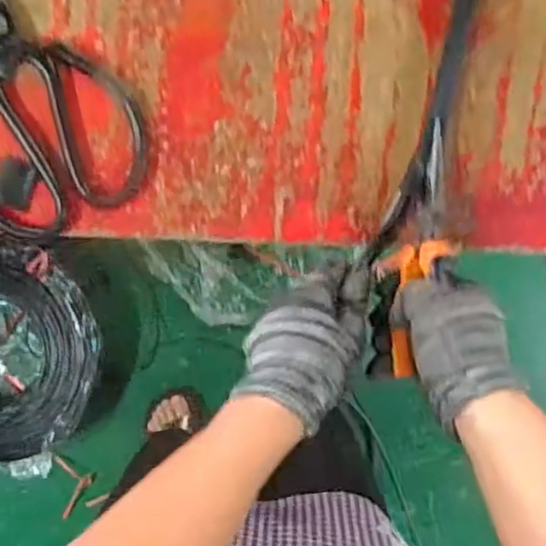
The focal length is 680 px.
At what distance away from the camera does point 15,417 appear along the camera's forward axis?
1.065 metres

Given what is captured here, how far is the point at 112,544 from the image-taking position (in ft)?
1.020

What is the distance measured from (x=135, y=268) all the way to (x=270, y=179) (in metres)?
0.775

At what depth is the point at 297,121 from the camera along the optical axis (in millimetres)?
460

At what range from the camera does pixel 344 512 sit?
683 mm

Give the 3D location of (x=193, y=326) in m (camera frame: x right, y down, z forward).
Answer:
(-0.143, 0.097, 1.199)

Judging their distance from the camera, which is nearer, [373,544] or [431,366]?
[431,366]

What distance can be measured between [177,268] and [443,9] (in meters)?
0.800

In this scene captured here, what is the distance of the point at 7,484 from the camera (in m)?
1.173

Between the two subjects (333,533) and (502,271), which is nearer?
(333,533)

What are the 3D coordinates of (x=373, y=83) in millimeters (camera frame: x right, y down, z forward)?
(63, -120, 466)

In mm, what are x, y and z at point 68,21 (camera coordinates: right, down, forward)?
(-130, -157, 435)

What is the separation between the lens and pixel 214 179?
17.84 inches

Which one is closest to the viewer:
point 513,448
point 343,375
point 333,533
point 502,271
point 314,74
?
point 513,448

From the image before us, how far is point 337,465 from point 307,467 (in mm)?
39

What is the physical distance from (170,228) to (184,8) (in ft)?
0.450

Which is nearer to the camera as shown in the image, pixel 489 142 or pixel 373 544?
pixel 489 142

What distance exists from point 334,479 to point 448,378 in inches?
19.17

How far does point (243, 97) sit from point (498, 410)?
0.246m

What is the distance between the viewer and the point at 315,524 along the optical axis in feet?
2.151

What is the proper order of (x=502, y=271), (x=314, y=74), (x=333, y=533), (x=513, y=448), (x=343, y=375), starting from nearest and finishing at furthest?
(x=513, y=448) → (x=343, y=375) → (x=314, y=74) → (x=333, y=533) → (x=502, y=271)

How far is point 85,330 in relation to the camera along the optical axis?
1.080 m

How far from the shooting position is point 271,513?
26.31 inches
